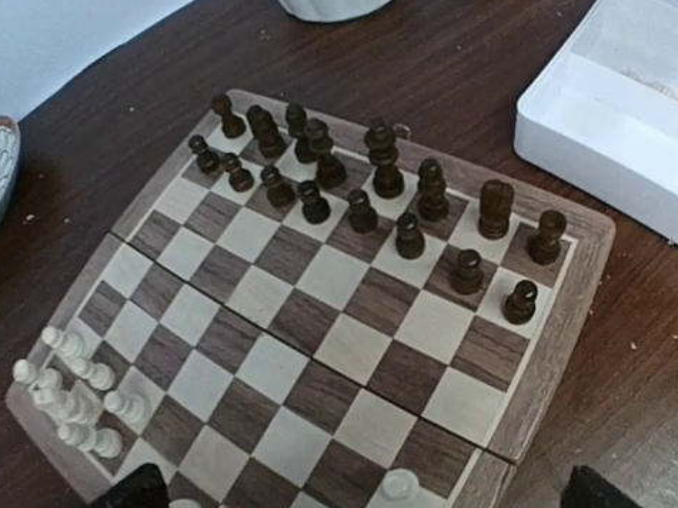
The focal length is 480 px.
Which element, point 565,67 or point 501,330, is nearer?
point 501,330

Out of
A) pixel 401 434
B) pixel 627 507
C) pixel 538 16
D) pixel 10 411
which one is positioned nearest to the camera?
pixel 627 507

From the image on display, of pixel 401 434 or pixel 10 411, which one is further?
pixel 10 411

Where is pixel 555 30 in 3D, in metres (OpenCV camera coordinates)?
(0.182, -0.190, 0.349)

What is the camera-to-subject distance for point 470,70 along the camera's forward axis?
0.34 metres

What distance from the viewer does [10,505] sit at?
0.26m

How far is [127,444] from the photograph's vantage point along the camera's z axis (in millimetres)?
235

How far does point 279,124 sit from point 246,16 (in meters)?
0.21

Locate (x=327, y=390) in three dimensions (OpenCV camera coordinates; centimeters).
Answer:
(-0.6, 6.6, 22.8)

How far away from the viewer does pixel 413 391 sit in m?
0.22

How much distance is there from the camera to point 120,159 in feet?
1.25

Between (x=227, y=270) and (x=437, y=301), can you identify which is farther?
(x=227, y=270)

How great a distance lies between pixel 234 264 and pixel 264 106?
12.7 centimetres

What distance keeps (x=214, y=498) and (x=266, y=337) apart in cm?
8.8

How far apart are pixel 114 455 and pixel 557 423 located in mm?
237

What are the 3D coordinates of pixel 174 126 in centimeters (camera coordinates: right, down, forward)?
(-14.0, -10.8, 38.4)

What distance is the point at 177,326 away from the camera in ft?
0.86

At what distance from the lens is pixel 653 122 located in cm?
27.5

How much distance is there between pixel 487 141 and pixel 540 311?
13.5 cm

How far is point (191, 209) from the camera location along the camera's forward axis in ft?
0.99

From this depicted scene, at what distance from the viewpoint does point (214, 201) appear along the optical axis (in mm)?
300

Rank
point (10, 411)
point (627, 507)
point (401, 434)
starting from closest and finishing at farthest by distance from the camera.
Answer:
point (627, 507) → point (401, 434) → point (10, 411)

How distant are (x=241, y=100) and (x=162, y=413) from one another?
0.23 m
